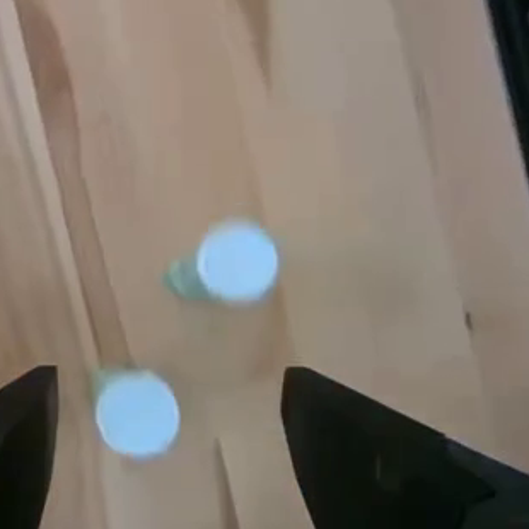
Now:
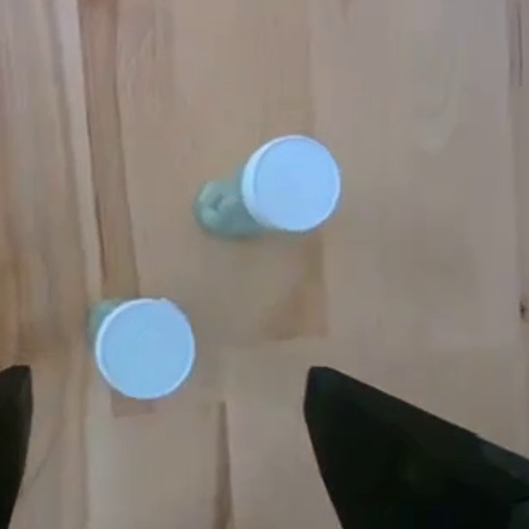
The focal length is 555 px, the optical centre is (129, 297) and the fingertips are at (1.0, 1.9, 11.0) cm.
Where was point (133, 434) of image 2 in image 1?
[143, 481]
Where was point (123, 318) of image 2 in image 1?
[117, 393]
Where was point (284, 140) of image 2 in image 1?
[225, 233]
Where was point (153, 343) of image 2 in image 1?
[143, 411]
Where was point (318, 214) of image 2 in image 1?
[261, 286]
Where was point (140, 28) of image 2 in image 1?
[100, 133]
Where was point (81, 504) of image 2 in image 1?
out of view
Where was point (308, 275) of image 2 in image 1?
[275, 323]
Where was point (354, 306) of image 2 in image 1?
[318, 344]
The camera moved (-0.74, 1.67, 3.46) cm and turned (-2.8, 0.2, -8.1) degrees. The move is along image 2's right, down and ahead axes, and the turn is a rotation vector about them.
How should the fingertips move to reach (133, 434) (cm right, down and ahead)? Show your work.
Same point in image 1: (143, 481)
Lens distortion: small, but the shift is too small to rely on once the turn is undone
Depth by eye ~ 21.4 cm
Right of the camera = (x - centre x) * depth / focal length = (133 - 129) * 21.4 / 555 = 0.2 cm
Down from the camera = (y - centre y) * depth / focal length = (434 - 297) * 21.4 / 555 = 5.3 cm
Offset = (right, down, depth) - fingertips = (0.2, 5.3, 21.4) - (1.0, 1.9, 11.0) = (-0.8, 3.4, 10.4) cm
If I closed now, would that point be between the fingertips? no
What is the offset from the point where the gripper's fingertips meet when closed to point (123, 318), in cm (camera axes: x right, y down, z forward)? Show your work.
Same point in image 1: (117, 393)
Lens distortion: small
With the camera's turn undone = (117, 393) rotated by (2.8, -0.2, 8.1) degrees = (104, 363)
Shift in y = 363 - 318 = 45 px
Pixels from centre = 363 - 297 = 66 px
Depth = (focal length * move down - pixels from centre * move ahead) / shift = (555 * 1.67 - 66 * 3.46) / 45 = (926.85 - 228.36) / 45 = 698.49 / 45 = 15.5 cm
Right of the camera = (x - centre x) * depth / focal length = (123 - 129) * 15.5 / 555 = -0.2 cm
Down from the camera = (y - centre y) * depth / focal length = (318 - 297) * 15.5 / 555 = 0.6 cm
Offset = (right, down, depth) - fingertips = (-0.2, 0.6, 15.5) - (1.0, 1.9, 11.0) = (-1.2, -1.3, 4.5) cm
If I closed now, would that point be between the fingertips? no
